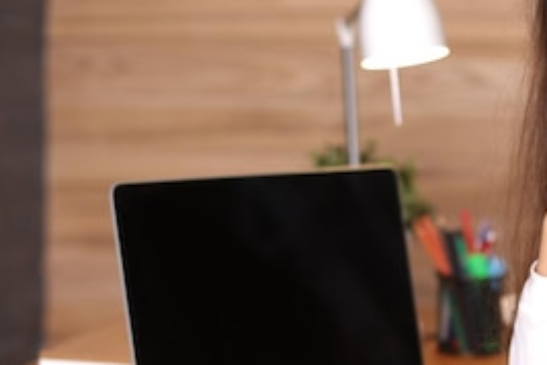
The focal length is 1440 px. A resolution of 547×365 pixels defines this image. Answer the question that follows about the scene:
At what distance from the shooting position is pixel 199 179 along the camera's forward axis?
160 cm

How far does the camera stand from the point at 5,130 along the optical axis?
100 inches

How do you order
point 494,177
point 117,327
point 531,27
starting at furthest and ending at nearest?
point 494,177 → point 117,327 → point 531,27

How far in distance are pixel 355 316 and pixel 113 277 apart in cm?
102

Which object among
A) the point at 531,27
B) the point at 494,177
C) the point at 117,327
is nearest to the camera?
the point at 531,27

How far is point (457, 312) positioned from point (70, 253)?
922 mm

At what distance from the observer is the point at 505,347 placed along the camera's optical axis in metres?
1.82

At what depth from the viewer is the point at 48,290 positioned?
2.63 m

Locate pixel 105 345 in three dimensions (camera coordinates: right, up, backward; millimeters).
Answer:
(-209, -203, -1808)

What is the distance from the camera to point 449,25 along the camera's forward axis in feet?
7.71

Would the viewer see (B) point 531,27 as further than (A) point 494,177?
No

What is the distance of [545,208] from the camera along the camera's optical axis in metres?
1.54

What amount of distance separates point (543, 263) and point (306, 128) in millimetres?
1078

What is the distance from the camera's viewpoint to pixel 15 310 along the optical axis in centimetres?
261

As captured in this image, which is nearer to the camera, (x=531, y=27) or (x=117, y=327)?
(x=531, y=27)

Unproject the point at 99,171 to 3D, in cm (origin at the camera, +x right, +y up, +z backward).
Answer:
(-31, 2, -258)

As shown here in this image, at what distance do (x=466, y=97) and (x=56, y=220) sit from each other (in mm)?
776

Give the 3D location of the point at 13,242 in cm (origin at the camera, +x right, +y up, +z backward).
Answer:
(-46, -11, -259)

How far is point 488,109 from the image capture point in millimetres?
2355

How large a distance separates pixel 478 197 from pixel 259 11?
0.48 metres

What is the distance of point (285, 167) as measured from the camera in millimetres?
2443

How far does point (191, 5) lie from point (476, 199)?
1.93 ft

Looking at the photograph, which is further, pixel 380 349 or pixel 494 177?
pixel 494 177
